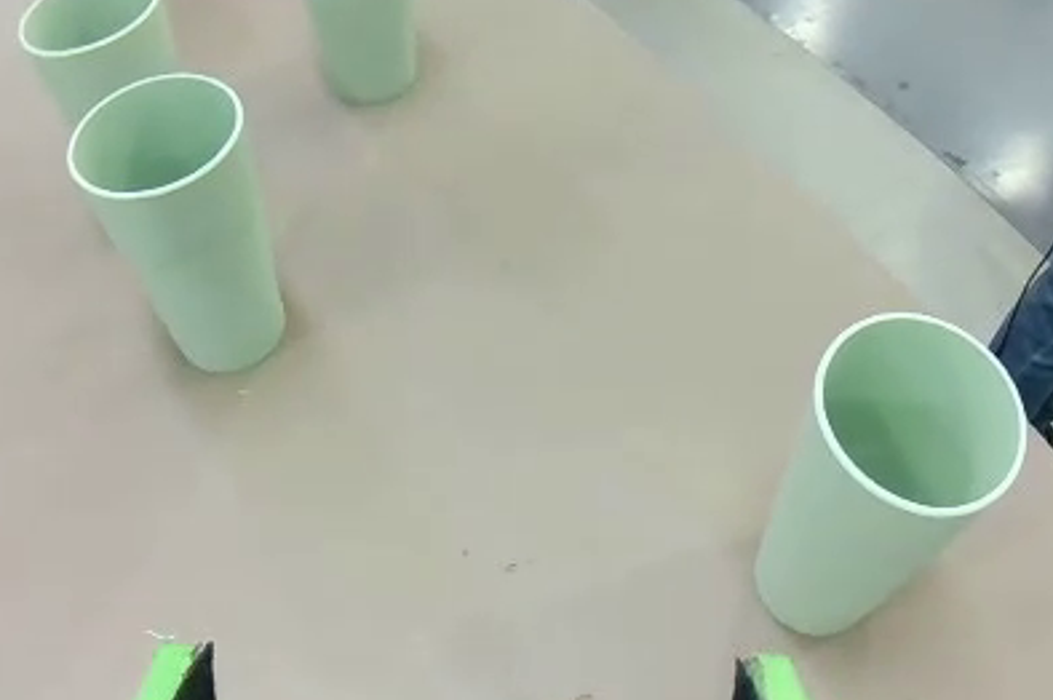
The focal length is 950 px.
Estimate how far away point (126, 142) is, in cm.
47.3
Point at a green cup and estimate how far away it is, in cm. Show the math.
Location: (151, 158)
Endpoints: (114, 240), (260, 209)
Size in the image = sqrt((260 - 114)**2 + (240 - 209)**2) = 149 px
Actual size ~ 7.4 cm
Distance from the camera = focal length * actual size / size in the image = 950 * 7.4 / 149 = 47.2 cm
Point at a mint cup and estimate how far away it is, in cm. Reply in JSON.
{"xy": [910, 450], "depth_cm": 37.8}
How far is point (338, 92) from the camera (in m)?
0.681
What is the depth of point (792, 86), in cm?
193.7
